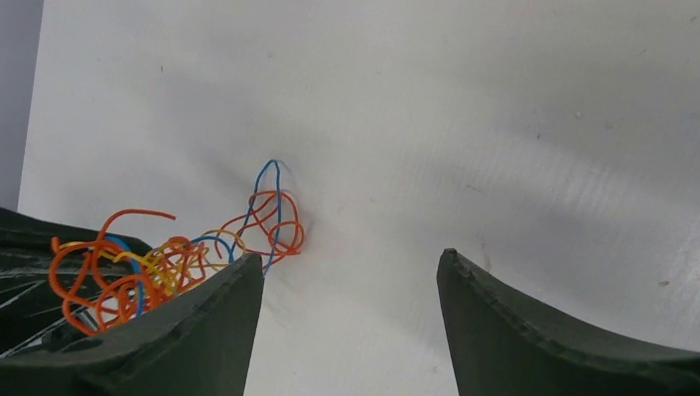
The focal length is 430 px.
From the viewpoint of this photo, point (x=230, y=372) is 10.9 cm away.
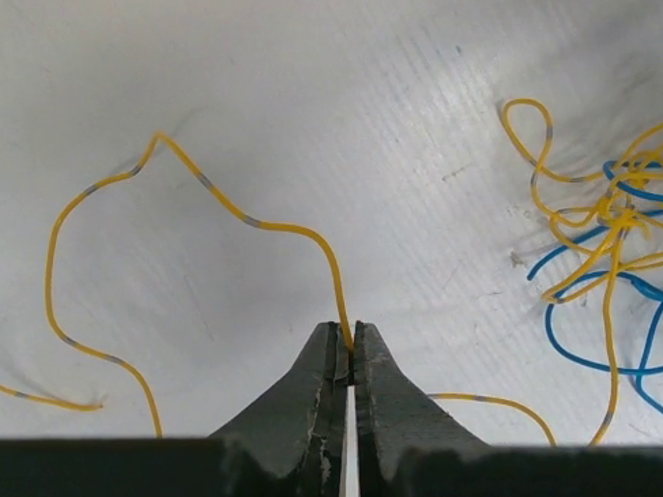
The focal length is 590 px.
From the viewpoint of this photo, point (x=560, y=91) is 18.7 cm away.
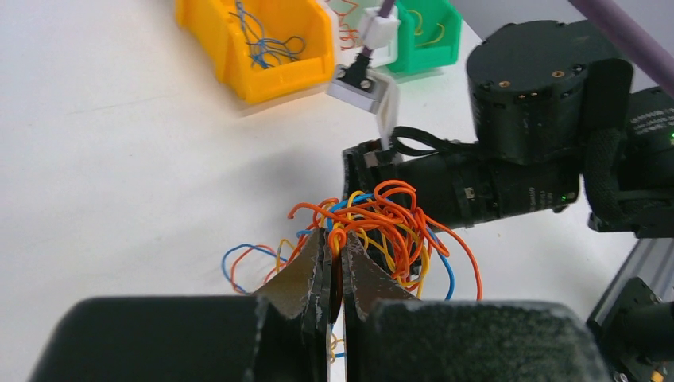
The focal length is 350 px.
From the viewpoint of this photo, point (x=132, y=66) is 33.9 cm away.
